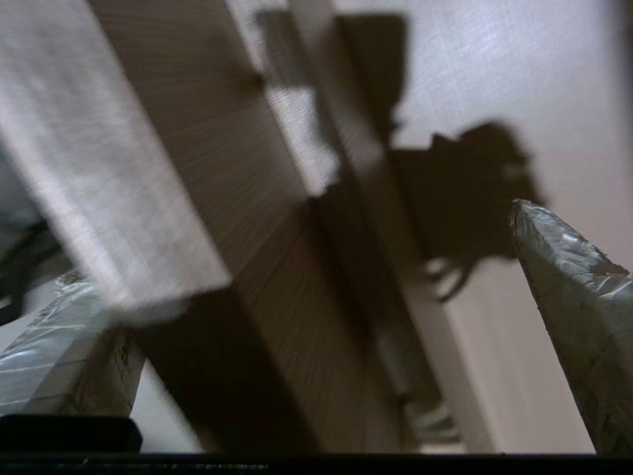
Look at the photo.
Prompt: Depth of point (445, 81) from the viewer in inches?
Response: 9.2

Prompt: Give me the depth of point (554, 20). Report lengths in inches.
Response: 9.1

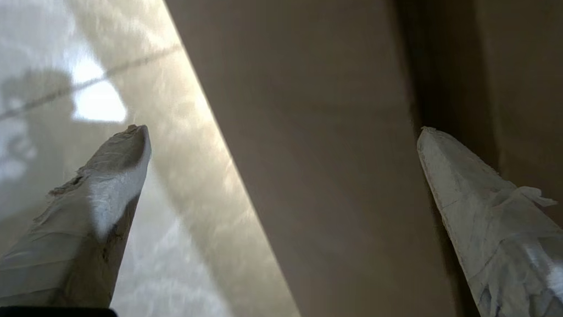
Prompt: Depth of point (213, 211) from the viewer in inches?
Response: 24.1

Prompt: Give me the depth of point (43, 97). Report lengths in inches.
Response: 18.3

